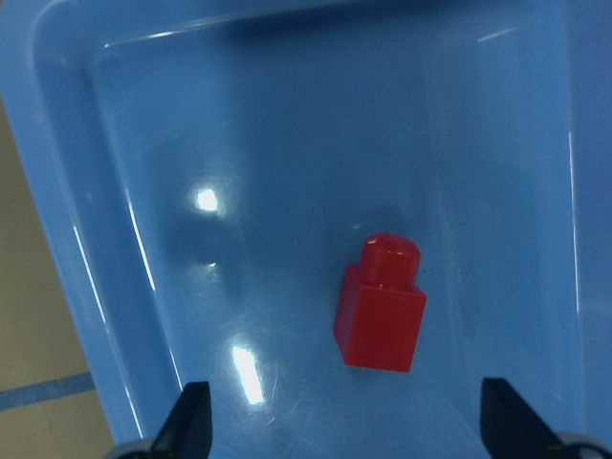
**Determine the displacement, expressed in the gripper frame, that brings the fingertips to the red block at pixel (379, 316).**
right 18mm; up 17mm; forward 35mm

